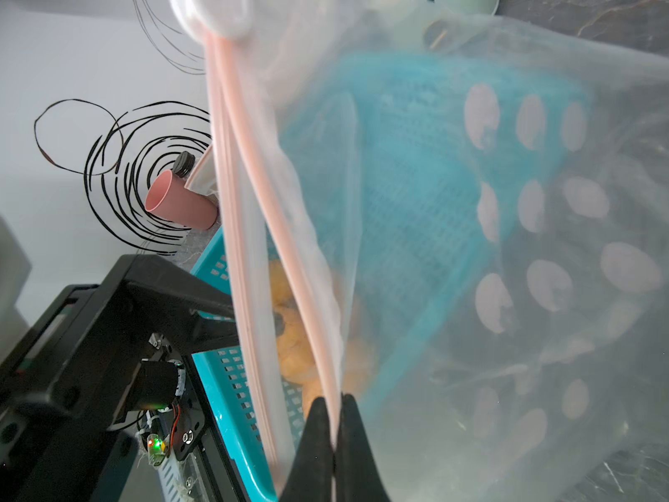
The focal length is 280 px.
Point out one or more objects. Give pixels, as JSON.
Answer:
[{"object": "zipper bag", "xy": [548, 260]}]

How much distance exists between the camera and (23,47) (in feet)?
1.33

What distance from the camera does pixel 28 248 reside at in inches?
20.01

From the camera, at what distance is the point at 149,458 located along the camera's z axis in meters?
0.40

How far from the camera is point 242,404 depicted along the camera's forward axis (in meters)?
0.26

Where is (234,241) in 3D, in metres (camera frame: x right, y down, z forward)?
(-0.032, -0.003, 0.090)

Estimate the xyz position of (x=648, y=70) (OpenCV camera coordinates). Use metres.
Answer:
(0.275, -0.147, 0.247)

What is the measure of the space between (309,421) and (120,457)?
0.11 metres

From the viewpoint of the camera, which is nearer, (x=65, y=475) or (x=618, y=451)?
(x=65, y=475)

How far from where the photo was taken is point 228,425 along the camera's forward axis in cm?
23.6

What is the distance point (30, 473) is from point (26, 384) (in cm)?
3.0

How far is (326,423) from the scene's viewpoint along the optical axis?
0.260 feet

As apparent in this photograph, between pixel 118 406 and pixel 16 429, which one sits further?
pixel 118 406

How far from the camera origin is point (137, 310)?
143mm

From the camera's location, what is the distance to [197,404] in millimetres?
398

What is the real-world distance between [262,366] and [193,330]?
8.5 cm

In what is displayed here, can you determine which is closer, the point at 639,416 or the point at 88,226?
the point at 639,416

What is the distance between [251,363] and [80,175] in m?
0.62
